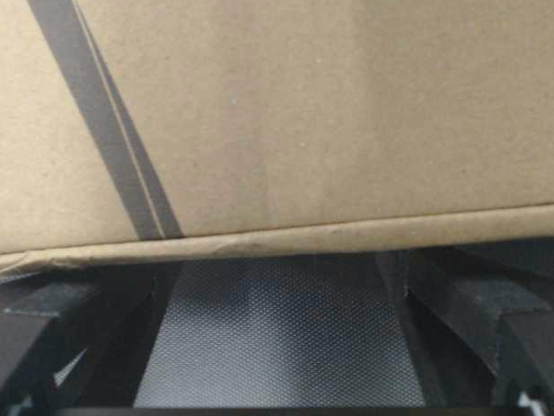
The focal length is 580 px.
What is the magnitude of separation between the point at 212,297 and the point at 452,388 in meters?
0.08

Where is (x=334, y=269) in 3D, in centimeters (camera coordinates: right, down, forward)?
(1.6, 1.7, 16.6)

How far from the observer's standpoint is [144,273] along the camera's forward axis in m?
0.13

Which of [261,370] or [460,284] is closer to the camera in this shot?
[460,284]

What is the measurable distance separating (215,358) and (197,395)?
0.041 ft

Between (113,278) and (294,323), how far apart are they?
7.1cm

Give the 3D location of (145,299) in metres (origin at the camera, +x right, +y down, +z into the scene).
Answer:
(-0.030, 0.021, 0.130)

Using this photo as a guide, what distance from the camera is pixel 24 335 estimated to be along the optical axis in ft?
0.27

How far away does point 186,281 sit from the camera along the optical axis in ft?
0.56

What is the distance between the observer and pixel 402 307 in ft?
0.44

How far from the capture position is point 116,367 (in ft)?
0.40

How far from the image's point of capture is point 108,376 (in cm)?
11.9

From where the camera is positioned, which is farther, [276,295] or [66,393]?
[276,295]

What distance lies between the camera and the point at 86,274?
0.348ft

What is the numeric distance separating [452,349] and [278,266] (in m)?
0.06

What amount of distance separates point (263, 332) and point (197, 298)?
2.1cm

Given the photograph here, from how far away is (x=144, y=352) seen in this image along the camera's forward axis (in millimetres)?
128

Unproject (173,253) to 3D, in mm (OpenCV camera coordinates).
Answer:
(-16, 7, 92)

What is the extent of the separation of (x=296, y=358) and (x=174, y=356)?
36mm

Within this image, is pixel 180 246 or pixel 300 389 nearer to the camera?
pixel 180 246

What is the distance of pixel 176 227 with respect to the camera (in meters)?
0.09
